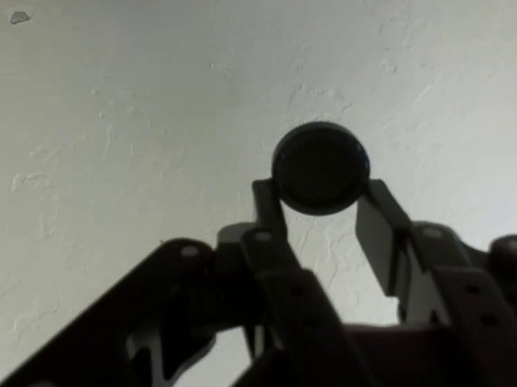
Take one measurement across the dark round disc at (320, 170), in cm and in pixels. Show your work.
Real span ≈ 3.1 cm
Endpoints: (304, 125), (336, 211)
Span in pixels = √((336 - 304)² + (211 - 125)²) = 92 px
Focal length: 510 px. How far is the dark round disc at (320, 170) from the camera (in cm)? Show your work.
Depth = focal length × real span / span in pixels = 510 × 3.1 / 92 = 17.2 cm
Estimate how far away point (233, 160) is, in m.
0.350
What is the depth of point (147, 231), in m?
0.343
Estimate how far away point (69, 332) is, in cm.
9.4
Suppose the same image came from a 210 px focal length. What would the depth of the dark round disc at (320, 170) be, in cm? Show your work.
Depth = focal length × real span / span in pixels = 210 × 3.1 / 92 = 7.1 cm
